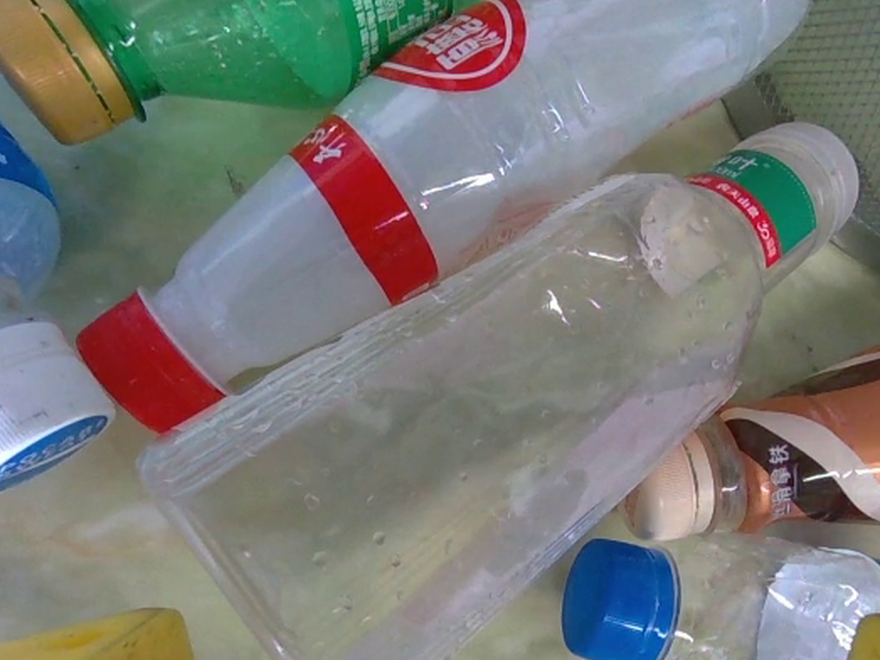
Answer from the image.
Cutting away the image from the top down, is the green bottle seen at (258, 36) gone before the edge bottle seen at (22, 415)? Yes.
Counting everything to the gripper's right as seen by the camera, is the edge bottle seen at (22, 415) one of the things counted? No.
Would pushing the blue-capped bottle seen at (796, 617) to the right, as seen from the camera, move it toward the red-banded bottle seen at (384, 204)? No.
Rotate this picture by 180°. Which side is the green bottle seen at (258, 36) on relative to the blue-capped bottle seen at (796, 617), right or left? Right.
To slide the green bottle seen at (258, 36) toward the edge bottle seen at (22, 415), which way should I push it, left or right, from the camera's view? Left.
After turning the picture upside down, would the green bottle seen at (258, 36) end up nearer the bottom edge than the blue-capped bottle seen at (796, 617)? Yes.
